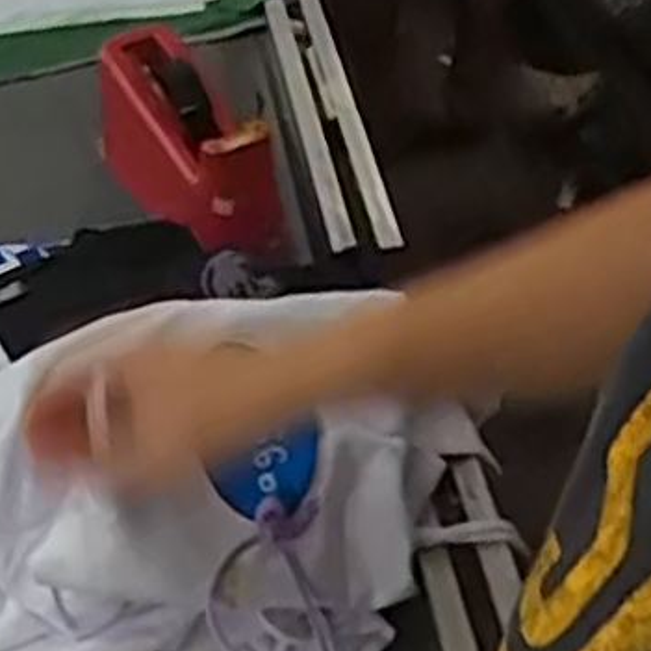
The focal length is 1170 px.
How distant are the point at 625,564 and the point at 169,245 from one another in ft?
1.86

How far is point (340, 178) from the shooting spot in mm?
951

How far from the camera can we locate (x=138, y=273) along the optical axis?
2.599ft

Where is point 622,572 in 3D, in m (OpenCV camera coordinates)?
(0.071, 0.059, 0.292)

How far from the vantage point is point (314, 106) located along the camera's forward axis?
103.2cm

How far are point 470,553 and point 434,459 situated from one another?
6.0 centimetres

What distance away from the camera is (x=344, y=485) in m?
0.63

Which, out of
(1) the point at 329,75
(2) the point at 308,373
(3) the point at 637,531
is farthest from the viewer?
(1) the point at 329,75

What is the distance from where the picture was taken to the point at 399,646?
62.8cm

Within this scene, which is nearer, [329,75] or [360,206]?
[360,206]

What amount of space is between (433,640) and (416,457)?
10.5 cm

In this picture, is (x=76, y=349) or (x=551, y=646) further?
(x=76, y=349)

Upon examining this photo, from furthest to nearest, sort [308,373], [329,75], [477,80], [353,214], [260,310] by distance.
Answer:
[477,80] > [329,75] > [353,214] > [260,310] > [308,373]

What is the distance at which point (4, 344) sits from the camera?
0.72 m

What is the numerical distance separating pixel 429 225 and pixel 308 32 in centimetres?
105.2

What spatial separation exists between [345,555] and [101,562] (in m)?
0.14

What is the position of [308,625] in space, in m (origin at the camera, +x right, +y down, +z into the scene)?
(-0.009, 0.159, 0.624)

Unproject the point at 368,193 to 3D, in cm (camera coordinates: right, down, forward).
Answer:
(3.3, -10.2, 91.1)

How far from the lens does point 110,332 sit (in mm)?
649

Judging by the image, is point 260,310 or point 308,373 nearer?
point 308,373

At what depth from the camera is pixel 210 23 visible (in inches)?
43.67

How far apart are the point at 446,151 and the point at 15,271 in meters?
1.54

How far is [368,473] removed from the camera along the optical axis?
639 mm
